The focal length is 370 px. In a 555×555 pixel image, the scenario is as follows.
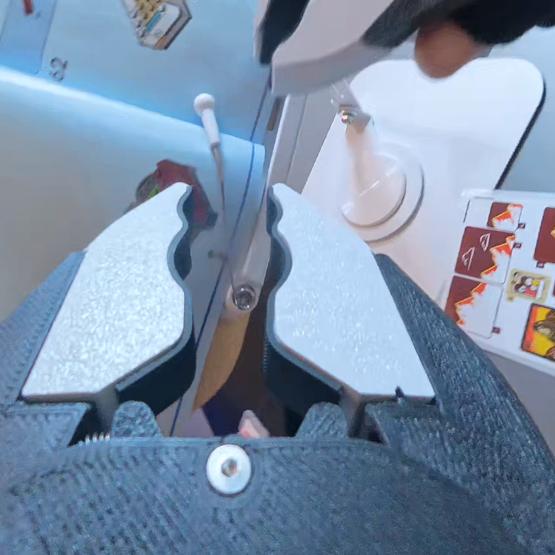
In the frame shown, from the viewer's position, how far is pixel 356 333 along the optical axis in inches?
3.12

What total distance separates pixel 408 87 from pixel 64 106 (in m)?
0.275

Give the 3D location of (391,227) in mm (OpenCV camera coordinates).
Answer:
(85, -42, 300)

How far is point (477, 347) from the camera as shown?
0.080m

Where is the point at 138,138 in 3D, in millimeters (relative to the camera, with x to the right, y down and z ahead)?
(-61, -60, 147)

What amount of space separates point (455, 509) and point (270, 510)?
2.3 centimetres

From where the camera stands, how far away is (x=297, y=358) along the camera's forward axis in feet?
0.241

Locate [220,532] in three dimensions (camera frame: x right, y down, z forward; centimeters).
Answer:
(-0.7, 2.9, 5.0)

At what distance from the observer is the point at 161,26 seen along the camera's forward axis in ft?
0.473

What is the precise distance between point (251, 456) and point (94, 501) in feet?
0.067

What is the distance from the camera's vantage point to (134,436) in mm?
59

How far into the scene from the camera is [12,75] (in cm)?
12.8

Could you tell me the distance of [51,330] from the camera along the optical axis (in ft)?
0.232

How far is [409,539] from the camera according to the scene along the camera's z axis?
0.171 feet

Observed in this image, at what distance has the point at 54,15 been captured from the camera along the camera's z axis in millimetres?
131
